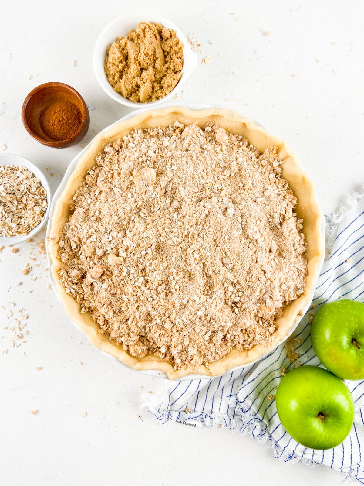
At what distance from the camera does the granny smith apple located at 314,407 appear? -> about 42.4 cm
Taking depth into account, what's the distance between the unbaked pie located at 186,241 and the spot at 239,386? -> about 17.6 cm
Checking: how far is the bowl of brown sugar located at 143,59 from my camera right now? -> about 44.9 cm
Where along the depth axis is the spot at 291,92, counting from the camera? -> about 50.5 cm
The spot at 239,386 is how far from the camera? -> about 48.6 cm
